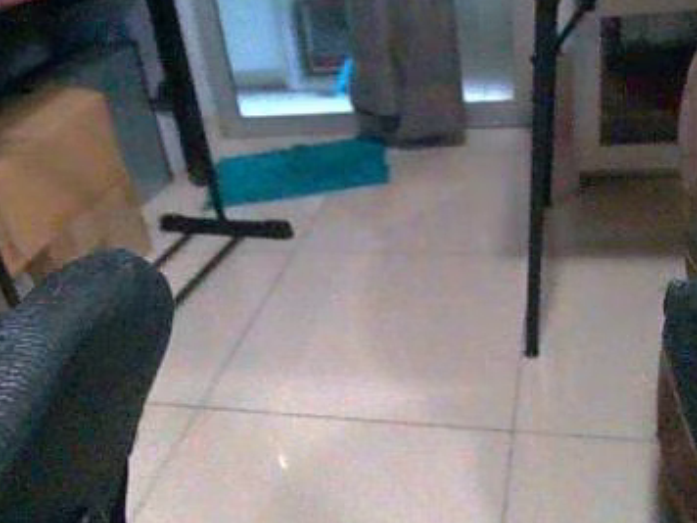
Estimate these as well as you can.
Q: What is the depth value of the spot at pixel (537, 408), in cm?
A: Around 126.0cm
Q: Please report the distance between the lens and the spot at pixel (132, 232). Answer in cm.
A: Around 177.9cm
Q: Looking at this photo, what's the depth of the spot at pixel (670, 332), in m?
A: Around 0.099m
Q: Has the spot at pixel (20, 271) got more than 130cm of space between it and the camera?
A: Yep
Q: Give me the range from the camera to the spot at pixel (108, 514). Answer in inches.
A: Around 3.1in
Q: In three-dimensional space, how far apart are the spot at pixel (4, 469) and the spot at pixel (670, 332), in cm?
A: Around 7.6cm
